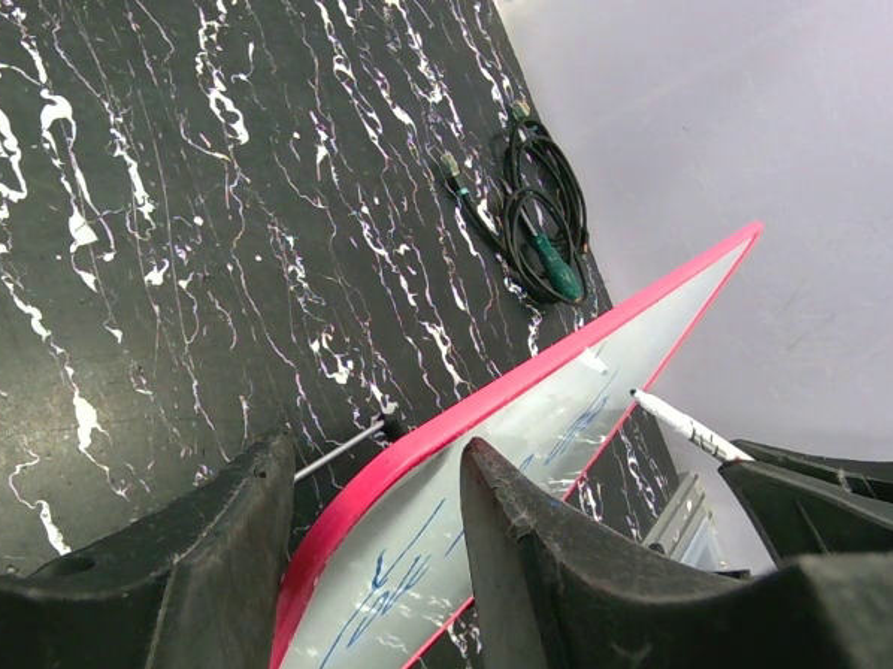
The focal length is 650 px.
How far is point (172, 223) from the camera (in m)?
0.409
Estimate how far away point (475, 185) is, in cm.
69.7
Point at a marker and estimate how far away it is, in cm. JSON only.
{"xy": [671, 417], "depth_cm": 32.5}
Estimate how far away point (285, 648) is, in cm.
14.4
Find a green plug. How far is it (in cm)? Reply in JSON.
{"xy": [560, 275], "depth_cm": 72.8}
